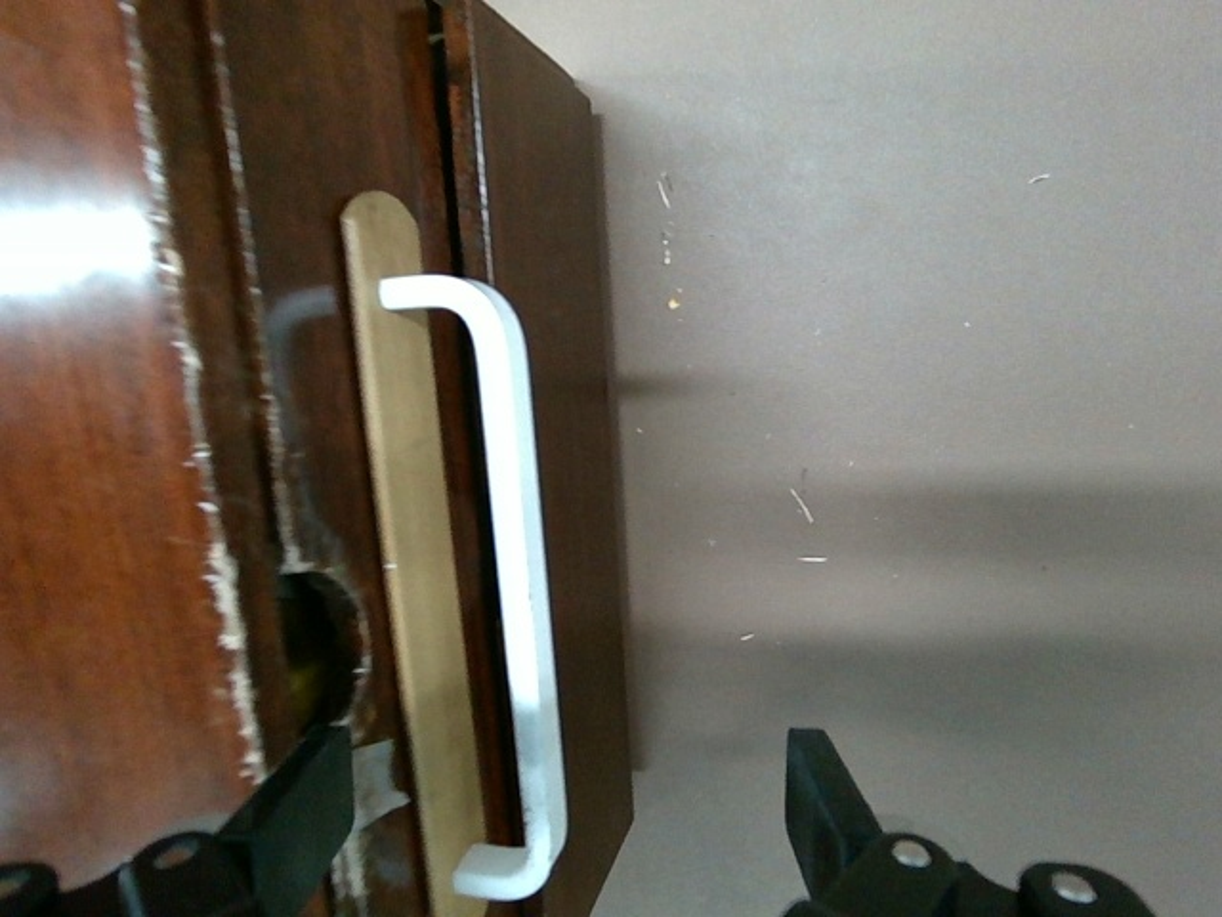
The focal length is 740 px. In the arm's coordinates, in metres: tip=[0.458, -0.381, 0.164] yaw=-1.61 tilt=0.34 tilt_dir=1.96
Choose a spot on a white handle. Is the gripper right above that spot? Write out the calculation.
White handle: pixel (499, 874)
Spot straight below the gripper: (713, 523)
Offset right in the image ≈ -0.029 m
Offset up in the image ≈ -0.054 m
Image right, in the arm's axes = (cos(yaw), sin(yaw)) = (cos(-1.61), sin(-1.61)) = (-0.039, -0.999)
Image up, in the arm's axes = (-sin(yaw), cos(yaw)) = (0.999, -0.039)
Move = offset right × image right + offset up × image up = -0.029 × (-0.039, -0.999) + (-0.054) × (0.999, -0.039) = (-0.053, 0.031) m
New position = tip + move = (0.458, -0.381) + (-0.053, 0.031) = (0.405, -0.350) m
Length of the move = √((-0.053)² + 0.031²) = 0.061 m
Lined up (within 0.02 m)? 0.061 ≥ 0.02, so no
